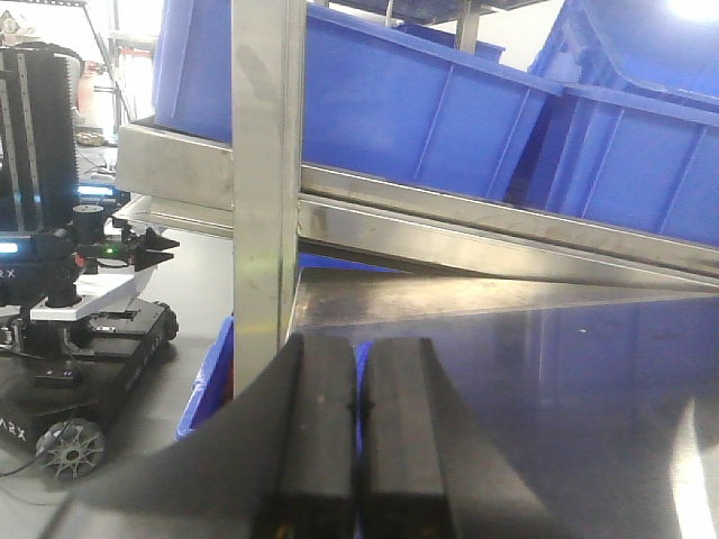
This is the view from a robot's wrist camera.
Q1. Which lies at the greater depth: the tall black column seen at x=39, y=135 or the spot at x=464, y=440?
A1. The tall black column seen at x=39, y=135, by depth.

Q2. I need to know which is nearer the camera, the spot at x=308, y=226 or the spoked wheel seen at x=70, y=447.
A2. Pretty sure it's the spot at x=308, y=226.

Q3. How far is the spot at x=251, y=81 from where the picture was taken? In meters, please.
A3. The camera is 0.506 meters from the spot at x=251, y=81.

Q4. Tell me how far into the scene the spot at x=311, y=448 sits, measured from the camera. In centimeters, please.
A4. The depth is 7.7 centimeters.

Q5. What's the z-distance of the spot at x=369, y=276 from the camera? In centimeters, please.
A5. Roughly 56.4 centimeters.

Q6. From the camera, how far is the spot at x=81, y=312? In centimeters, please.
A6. The camera is 149.2 centimeters from the spot at x=81, y=312.

